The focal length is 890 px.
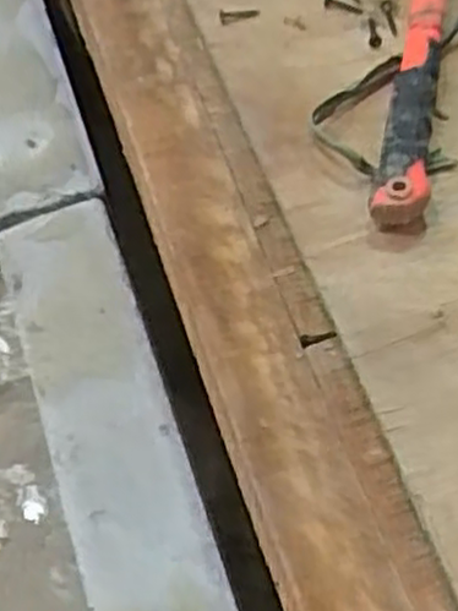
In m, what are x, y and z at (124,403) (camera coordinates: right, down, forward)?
(-0.061, 0.057, 0.520)

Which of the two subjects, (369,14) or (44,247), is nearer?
(369,14)

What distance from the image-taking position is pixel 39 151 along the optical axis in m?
0.618

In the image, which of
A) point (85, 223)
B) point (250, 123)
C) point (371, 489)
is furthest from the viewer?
point (85, 223)

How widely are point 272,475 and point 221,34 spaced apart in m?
0.267

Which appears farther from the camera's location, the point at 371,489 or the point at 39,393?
the point at 39,393

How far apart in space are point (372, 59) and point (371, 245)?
0.409 ft

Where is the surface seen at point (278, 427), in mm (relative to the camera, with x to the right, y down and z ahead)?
(22, 55, 395)

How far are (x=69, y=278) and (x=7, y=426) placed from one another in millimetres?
857

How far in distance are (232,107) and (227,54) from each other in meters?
0.042

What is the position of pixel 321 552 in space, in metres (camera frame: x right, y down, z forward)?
(0.039, 0.103, 0.365)

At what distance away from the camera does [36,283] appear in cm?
55.8

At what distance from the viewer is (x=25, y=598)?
1.238 metres

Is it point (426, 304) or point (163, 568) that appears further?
point (163, 568)

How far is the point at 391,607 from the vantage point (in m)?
0.354

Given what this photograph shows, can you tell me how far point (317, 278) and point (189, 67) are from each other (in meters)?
0.157

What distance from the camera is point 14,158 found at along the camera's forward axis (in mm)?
619

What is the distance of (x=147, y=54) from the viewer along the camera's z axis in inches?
20.19

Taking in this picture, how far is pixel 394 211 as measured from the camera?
0.430 metres

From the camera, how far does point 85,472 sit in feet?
1.646

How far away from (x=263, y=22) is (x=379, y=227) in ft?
0.526

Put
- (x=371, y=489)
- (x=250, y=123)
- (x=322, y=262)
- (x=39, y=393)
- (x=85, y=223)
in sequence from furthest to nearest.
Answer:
(x=85, y=223) → (x=39, y=393) → (x=250, y=123) → (x=322, y=262) → (x=371, y=489)

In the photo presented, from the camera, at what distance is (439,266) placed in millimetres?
429
